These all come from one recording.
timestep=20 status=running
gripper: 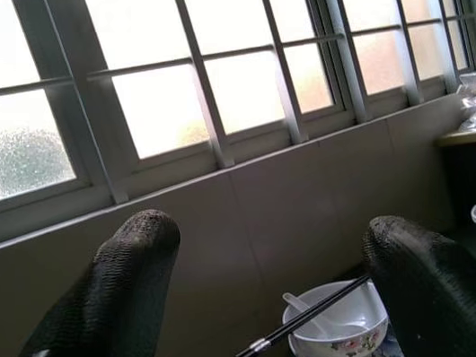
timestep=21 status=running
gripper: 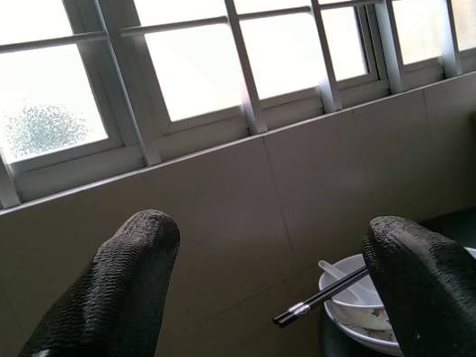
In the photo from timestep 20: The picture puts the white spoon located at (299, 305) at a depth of 47.0 centimetres.
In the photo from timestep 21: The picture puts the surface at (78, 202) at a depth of 45.2 centimetres.
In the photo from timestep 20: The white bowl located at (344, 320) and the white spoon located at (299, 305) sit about 6.1 centimetres from each other.
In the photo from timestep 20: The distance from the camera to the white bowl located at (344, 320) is 45.6 centimetres.
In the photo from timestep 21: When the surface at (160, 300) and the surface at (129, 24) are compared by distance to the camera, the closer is the surface at (160, 300).
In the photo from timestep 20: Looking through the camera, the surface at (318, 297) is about 48.9 centimetres away.
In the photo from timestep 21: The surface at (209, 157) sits 52.7 centimetres from the camera.
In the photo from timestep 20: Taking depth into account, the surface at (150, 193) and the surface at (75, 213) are 11.3 centimetres apart.
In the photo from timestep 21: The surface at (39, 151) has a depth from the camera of 52.2 centimetres.
